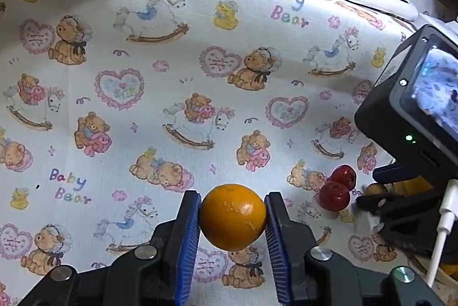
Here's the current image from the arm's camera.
Prompt: To get the bear-print cloth @ <60, 127> centred in the shot as soon as possible, should the camera turn right or left?
Response: left

Prompt: Should a rope on the bear-print cloth @ <60, 127> be pulled rightwards to centre it in the frame?
Response: yes

